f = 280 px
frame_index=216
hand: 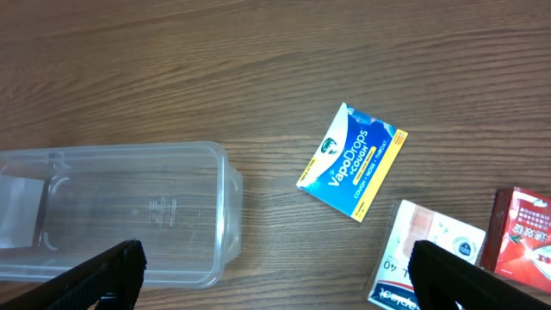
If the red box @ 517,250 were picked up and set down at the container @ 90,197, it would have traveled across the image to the left.
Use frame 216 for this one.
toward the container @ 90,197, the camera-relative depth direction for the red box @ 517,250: farther
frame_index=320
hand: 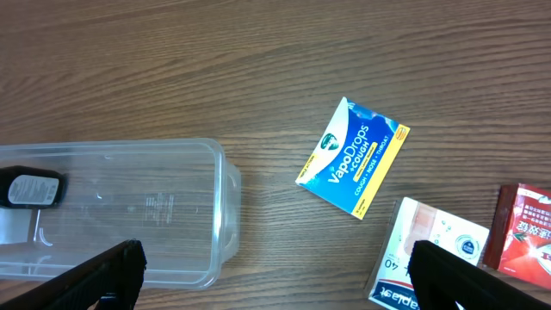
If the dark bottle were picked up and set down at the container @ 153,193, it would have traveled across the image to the right.
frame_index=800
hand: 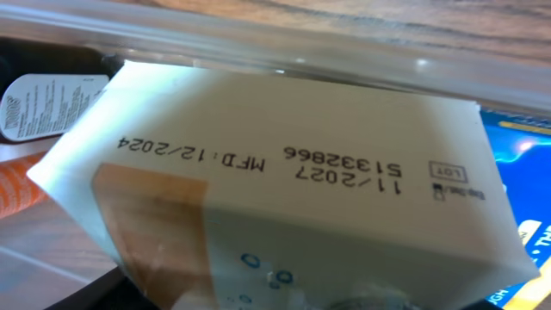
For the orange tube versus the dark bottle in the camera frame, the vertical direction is down.
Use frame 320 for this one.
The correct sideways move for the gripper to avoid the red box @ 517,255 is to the left.
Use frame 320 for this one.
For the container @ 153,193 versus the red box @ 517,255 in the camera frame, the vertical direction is up.
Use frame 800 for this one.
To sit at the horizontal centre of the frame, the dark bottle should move right.
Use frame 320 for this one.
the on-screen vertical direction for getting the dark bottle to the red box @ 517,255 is down
